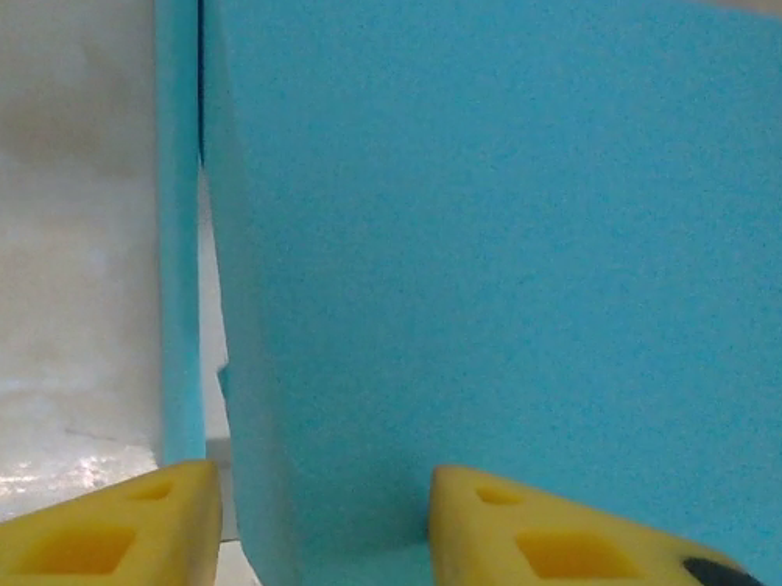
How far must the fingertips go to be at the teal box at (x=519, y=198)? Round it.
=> 8cm
